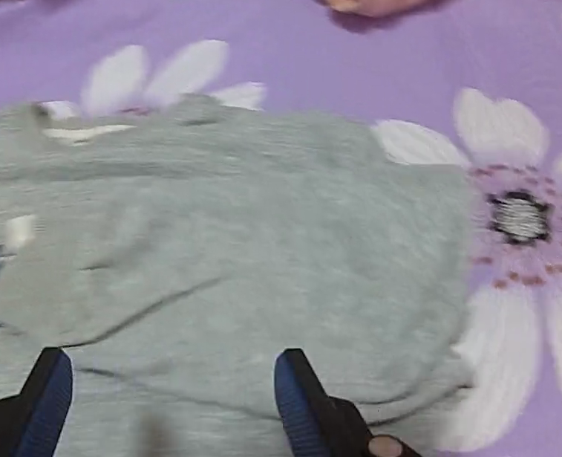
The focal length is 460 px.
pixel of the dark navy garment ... Can't see any dark navy garment
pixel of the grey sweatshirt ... 176,278
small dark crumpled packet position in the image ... Not in this picture
